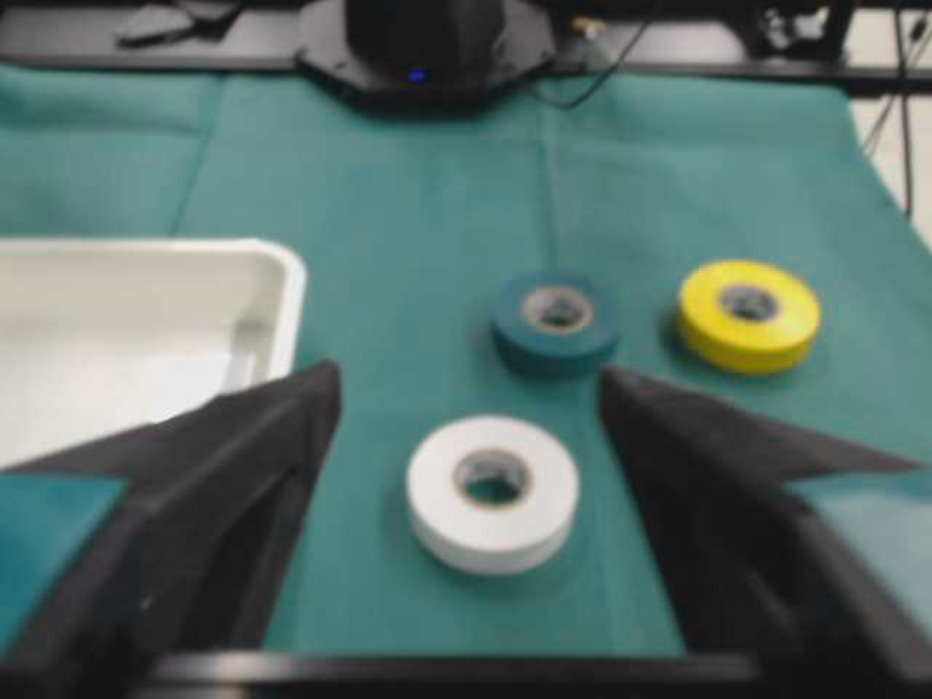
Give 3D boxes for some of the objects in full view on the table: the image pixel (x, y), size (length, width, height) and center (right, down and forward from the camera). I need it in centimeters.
- white tape roll: [491, 495], [7.4, 7.3, 2.0], [1.1, 6.7, 42.1] cm
- blue tape roll: [545, 324], [7.0, 6.6, 1.9], [4.8, -1.3, 50.8] cm

